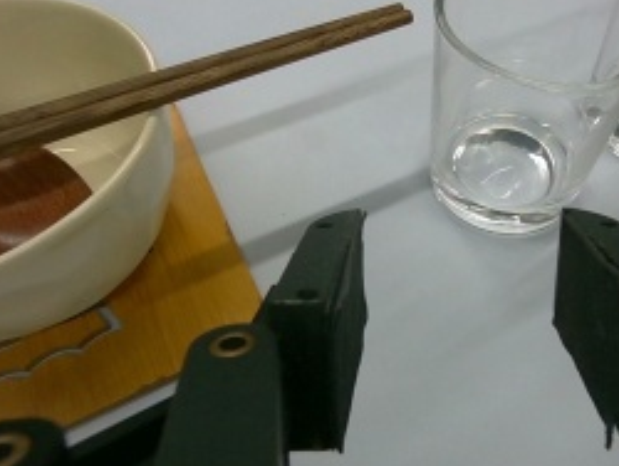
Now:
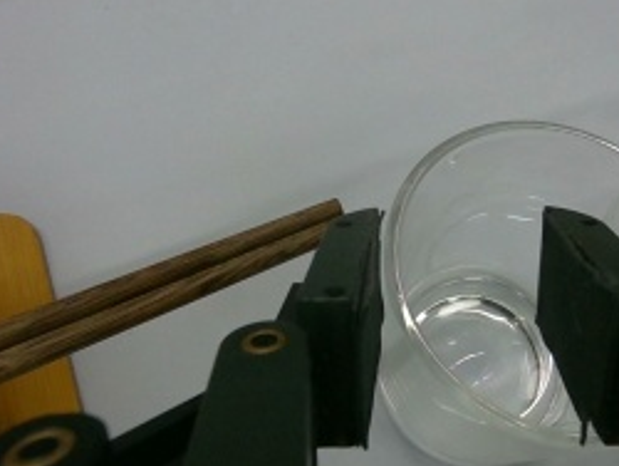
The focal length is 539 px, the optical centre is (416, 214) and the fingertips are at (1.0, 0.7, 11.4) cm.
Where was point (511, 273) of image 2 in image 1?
[533, 112]
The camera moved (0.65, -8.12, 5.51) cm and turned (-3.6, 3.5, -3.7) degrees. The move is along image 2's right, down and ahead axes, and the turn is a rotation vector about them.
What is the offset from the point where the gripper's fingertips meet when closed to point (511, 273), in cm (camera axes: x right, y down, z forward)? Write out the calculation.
In image 1: (533, 112)
Lens distortion: small
Without the rotation = (533, 112) rotated by (3.6, -3.5, 3.7) degrees = (508, 85)
Parallax in y = 85 - 273 = -188 px
Pixels from centre = 85 - 214 = -129 px
Depth = (focal length * move down - pixels from centre * move ahead) / parallax = (539 * (-8.12) - (-129) * 5.51) / (-188) = (-4376.68 - (-710.79)) / (-188) = -3665.89 / (-188) = 19.5 cm
Right of the camera = (x - centre x) * depth / focal length = (511 - 416) * 19.5 / 539 = 3.4 cm
Down from the camera = (y - centre y) * depth / focal length = (273 - 214) * 19.5 / 539 = 2.1 cm
Offset = (right, down, depth) - fingertips = (3.4, 2.1, 19.5) - (1.0, 0.7, 11.4) = (2.4, 1.4, 8.1) cm
Between the fingers? no
